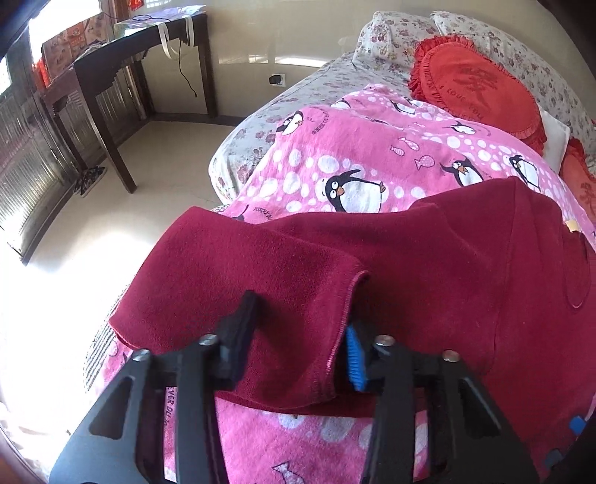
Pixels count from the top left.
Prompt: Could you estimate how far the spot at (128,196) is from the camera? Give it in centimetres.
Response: 99.7cm.

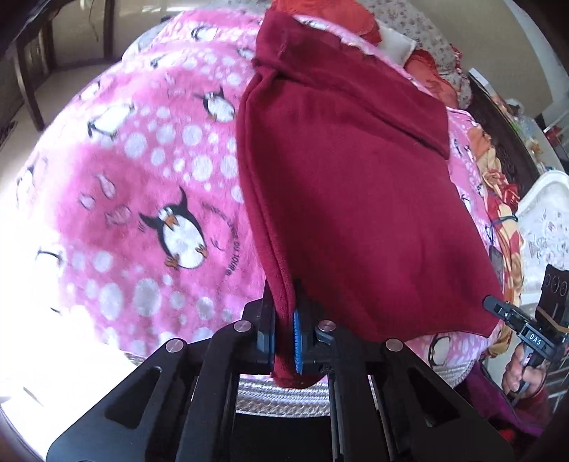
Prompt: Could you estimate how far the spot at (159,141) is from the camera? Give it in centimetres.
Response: 15.3cm.

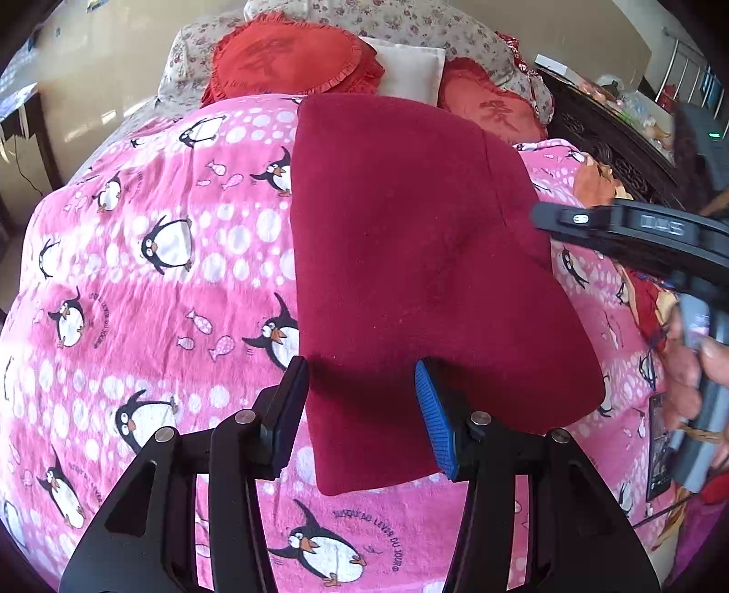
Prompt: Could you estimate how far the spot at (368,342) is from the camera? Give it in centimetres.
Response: 13.8cm.

